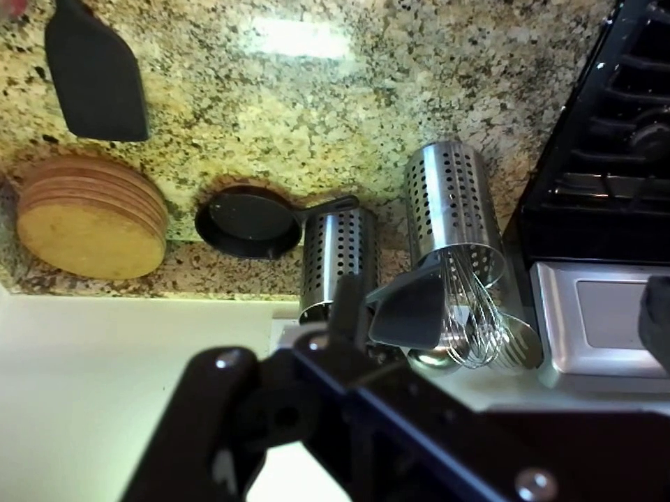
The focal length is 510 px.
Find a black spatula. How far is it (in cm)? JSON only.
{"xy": [92, 63], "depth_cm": 57.4}
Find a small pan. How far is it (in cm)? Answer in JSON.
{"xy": [248, 222], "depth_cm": 80.7}
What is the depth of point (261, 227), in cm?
81.9
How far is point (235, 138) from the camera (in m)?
0.682
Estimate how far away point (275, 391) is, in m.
0.111
